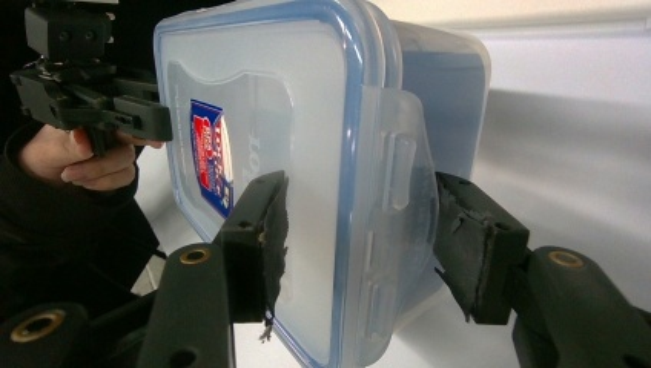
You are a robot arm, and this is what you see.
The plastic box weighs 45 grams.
Question: How far away from the viewer does the point at (387, 72) sit in centimetres?
Answer: 7.7 centimetres

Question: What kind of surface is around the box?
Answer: The box is against a plain, white surface with soft shadows on it.

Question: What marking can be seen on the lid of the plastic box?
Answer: The lid has a blue and red label with white lettering on it.

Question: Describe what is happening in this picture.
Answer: A black gripper has its two jaws on either side of the edge of a translucent plastic box with a clip-on lid. On the left, a person in dark clothing is holding another black device. The background is mostly white, with a dark area on the left.

Question: please estimate depth for the container at (307, 115)
Answer in centimetres.
Answer: 9.2 centimetres

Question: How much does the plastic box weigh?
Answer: 45 grams

Question: How far off is the point at (49, 220) from the container at (307, 115) in centimetres?
Answer: 34.7 centimetres

